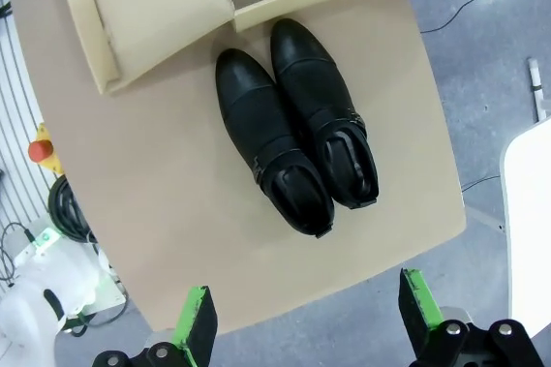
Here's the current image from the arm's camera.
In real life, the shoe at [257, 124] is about 26 cm long.
